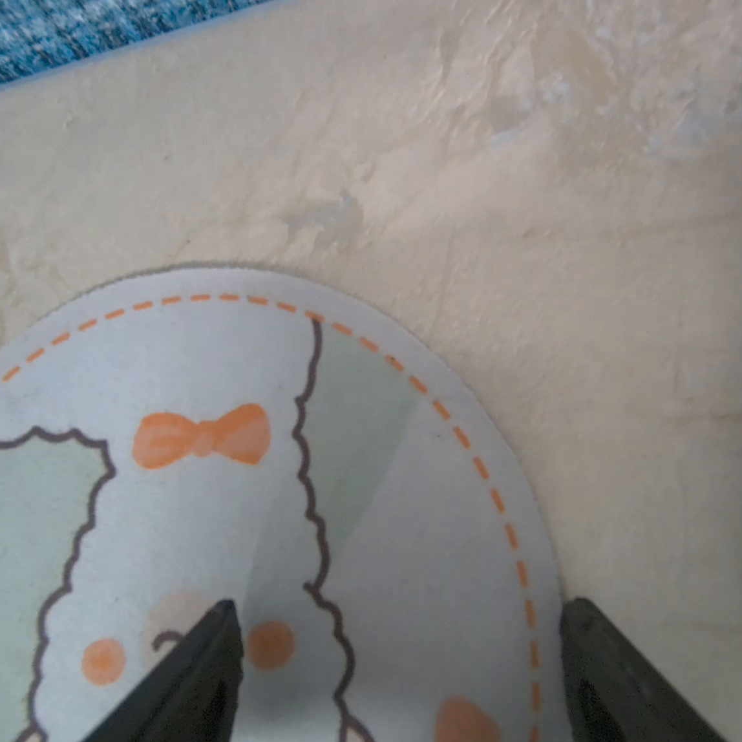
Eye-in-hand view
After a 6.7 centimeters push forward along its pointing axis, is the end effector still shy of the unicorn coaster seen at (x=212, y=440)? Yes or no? no
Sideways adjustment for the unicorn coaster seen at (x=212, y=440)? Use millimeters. 48 millimeters to the left or so.
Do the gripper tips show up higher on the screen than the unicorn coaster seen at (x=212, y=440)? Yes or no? No.
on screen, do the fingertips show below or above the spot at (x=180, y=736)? In the picture, the fingertips are above the spot at (x=180, y=736).
